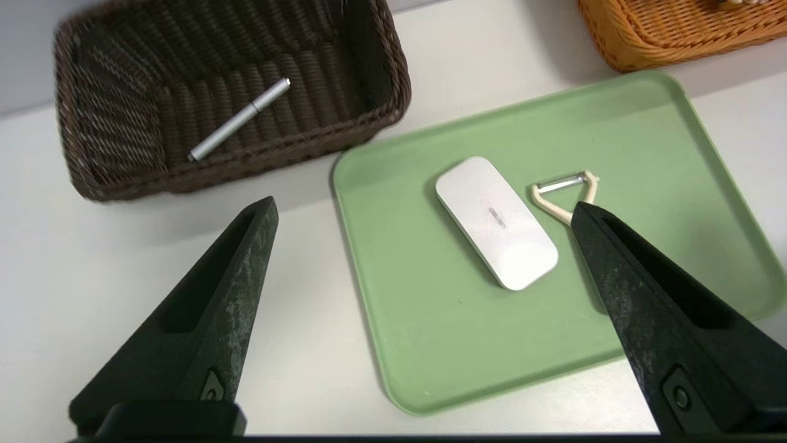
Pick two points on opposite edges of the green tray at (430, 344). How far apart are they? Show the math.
Actual span ≈ 39.0 cm
Edges: (359, 290), (735, 184)
Span in the image = √((735 − 359)² + (290 − 184)²) = 391 px
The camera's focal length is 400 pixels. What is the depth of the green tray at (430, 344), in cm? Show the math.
Depth = focal length × actual span / span in the image = 400 × 39.0 / 391 = 39.9 cm
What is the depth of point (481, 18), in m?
0.47
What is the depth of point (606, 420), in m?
0.35
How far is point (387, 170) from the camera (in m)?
0.42
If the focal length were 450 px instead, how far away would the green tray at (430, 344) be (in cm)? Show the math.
Depth = focal length × actual span / span in the image = 450 × 39.0 / 391 = 44.9 cm
